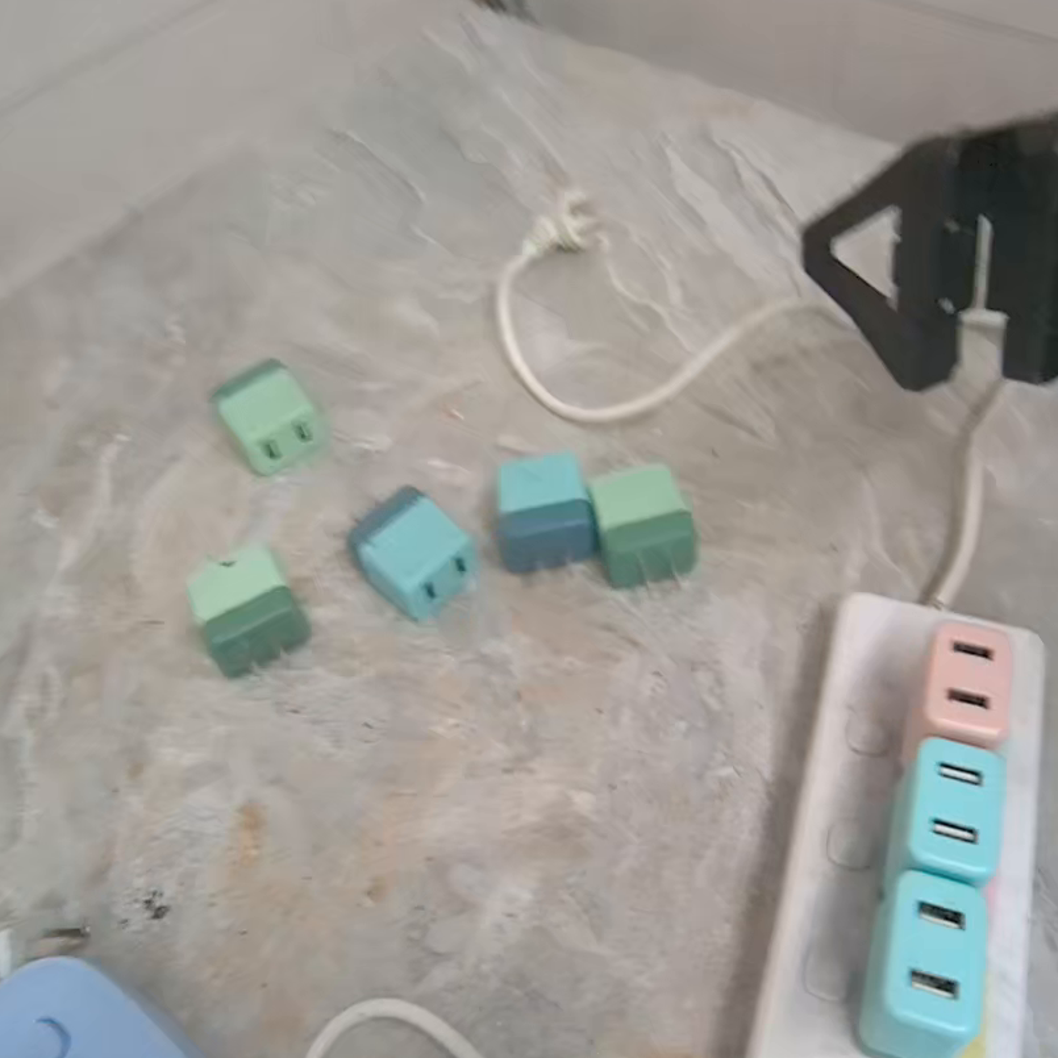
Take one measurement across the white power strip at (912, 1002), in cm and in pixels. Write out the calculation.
True size ~ 8.3 cm
Edges: (761, 979), (1029, 1021)
Size in the image = sqrt((1029 - 761)**2 + (1021 - 979)**2) = 271 px
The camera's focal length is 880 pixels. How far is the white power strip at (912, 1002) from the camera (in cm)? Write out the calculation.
Depth = focal length * true size / size in the image = 880 * 8.3 / 271 = 27.0 cm
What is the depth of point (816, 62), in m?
0.648
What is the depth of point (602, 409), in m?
0.467
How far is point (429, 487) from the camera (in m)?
0.445
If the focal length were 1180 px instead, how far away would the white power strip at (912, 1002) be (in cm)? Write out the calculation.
Depth = focal length * true size / size in the image = 1180 * 8.3 / 271 = 36.1 cm
